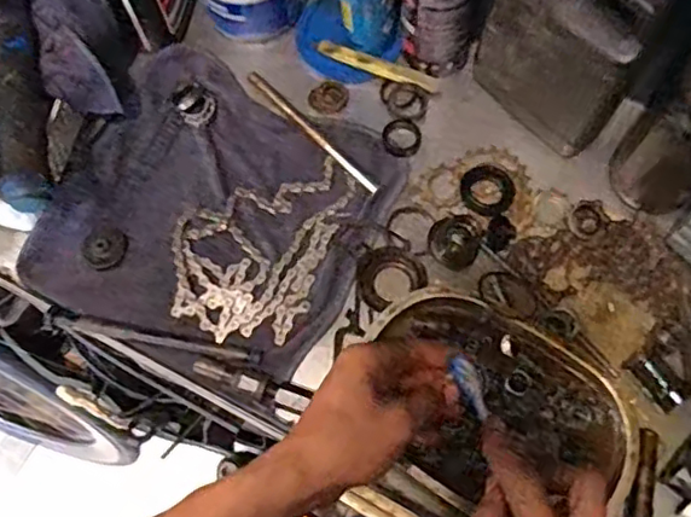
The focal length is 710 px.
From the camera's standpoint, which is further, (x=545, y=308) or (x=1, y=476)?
(x=1, y=476)

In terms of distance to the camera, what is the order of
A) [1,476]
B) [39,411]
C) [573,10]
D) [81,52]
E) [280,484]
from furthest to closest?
[1,476] → [39,411] → [81,52] → [573,10] → [280,484]

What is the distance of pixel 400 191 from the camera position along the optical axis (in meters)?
0.637

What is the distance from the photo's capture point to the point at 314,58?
2.273 feet

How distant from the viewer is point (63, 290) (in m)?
0.603

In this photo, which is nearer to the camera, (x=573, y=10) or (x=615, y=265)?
(x=573, y=10)

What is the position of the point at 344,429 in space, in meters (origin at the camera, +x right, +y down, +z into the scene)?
(0.000, 0.103, 0.427)

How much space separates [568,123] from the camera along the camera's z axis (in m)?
0.596

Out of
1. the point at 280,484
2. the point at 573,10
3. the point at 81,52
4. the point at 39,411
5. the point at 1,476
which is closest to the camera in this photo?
the point at 280,484

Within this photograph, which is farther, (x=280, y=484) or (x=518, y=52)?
(x=518, y=52)

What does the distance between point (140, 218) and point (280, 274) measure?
0.139m

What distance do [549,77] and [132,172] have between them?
0.375 meters

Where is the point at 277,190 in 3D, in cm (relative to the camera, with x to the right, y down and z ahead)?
(-6.2, -6.2, 64.2)

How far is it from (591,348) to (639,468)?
0.324 feet

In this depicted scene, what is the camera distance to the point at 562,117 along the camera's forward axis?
1.958 feet

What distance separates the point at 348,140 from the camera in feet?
2.156

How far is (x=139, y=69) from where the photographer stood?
2.241 ft

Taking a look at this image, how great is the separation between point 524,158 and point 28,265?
0.451 metres

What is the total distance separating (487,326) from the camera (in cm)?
58.4

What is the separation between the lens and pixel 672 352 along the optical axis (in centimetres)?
57.6

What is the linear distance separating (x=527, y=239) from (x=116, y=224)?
0.363 meters

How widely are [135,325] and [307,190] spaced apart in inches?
7.50

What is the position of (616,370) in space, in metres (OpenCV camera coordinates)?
(0.220, 0.091, 0.574)
